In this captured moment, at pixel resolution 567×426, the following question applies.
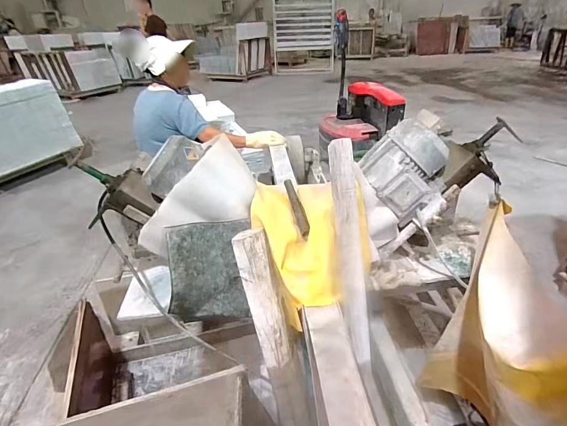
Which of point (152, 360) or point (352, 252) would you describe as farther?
point (152, 360)

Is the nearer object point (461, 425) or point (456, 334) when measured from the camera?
point (456, 334)

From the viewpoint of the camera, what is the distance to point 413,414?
84.5cm

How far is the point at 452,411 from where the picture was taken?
4.256ft

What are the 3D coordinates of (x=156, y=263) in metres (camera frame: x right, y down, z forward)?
(-0.388, 0.155, 1.071)

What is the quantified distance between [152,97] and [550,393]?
1.75 metres

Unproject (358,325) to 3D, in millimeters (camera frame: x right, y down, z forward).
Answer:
(188, 279, 856)

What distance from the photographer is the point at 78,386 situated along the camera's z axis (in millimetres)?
1078

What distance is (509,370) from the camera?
28.16 inches

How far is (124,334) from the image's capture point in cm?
160.7

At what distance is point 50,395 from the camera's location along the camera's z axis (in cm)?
144.4

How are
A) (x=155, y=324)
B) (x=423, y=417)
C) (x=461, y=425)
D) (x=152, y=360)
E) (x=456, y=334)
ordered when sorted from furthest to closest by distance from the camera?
(x=155, y=324), (x=152, y=360), (x=461, y=425), (x=456, y=334), (x=423, y=417)

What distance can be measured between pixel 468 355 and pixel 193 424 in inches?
31.63

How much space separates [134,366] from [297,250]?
113.1cm

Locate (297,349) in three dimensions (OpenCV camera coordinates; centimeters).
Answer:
(3.6, 35.7, 90.5)

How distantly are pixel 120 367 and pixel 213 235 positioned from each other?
108.5 centimetres

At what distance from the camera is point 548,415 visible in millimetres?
719

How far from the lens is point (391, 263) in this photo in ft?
2.99

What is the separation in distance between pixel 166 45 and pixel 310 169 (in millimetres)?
946

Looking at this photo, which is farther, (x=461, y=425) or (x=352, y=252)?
(x=461, y=425)

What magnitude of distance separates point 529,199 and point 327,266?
6.469ft

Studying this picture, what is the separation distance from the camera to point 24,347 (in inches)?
63.19

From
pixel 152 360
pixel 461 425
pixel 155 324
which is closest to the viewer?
pixel 461 425
